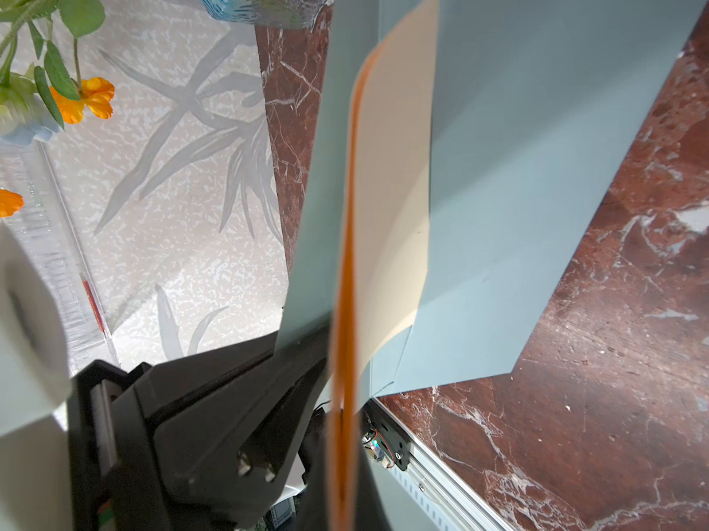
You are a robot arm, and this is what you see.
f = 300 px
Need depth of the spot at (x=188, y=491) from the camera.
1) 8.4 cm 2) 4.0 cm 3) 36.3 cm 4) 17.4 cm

1

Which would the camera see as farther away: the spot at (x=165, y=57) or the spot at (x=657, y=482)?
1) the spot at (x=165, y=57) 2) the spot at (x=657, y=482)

1

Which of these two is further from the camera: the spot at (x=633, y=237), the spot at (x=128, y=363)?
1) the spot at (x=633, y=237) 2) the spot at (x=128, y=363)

2

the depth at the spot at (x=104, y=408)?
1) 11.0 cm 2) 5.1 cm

1

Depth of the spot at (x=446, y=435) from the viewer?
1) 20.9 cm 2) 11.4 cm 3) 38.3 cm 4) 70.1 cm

3

